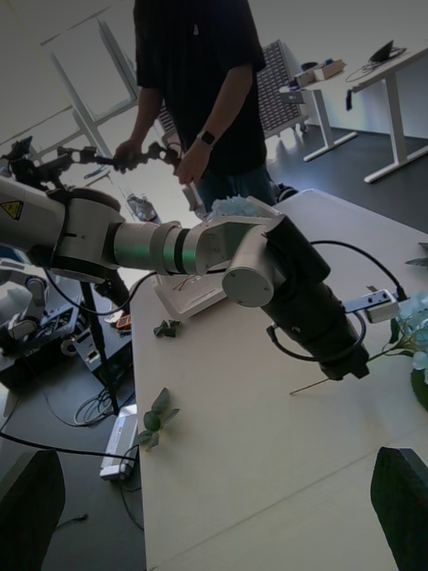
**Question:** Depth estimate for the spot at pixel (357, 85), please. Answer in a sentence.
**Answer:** The camera is separated from the spot at pixel (357, 85) by 2.20 m.

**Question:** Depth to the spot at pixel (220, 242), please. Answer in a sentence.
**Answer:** The estimated depth of the spot at pixel (220, 242) from the camera is 0.51 m.

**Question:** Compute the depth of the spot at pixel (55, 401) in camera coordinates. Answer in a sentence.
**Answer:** From the lens, the spot at pixel (55, 401) is about 2.19 m away.

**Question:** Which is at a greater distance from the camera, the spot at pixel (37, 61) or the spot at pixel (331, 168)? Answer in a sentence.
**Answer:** Between the spot at pixel (37, 61) and the spot at pixel (331, 168), the greater distance from the camera belongs to the spot at pixel (37, 61).

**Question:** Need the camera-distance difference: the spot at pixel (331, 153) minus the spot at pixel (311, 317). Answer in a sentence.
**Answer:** In this image, the spot at pixel (331, 153) is behind the spot at pixel (311, 317) by roughly 2.97 m.

